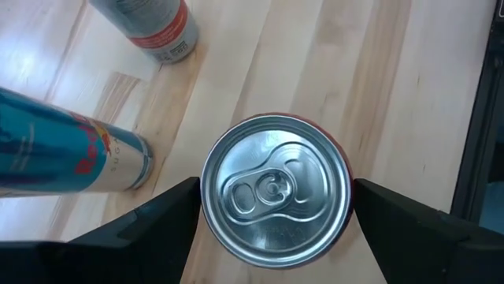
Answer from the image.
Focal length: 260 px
(1) Quick one: gripper-relative move to the red can at (275,188), all three components, in cm? Use signs: + is left and down and forward.
Solution: (+0.2, -0.6, -1.0)
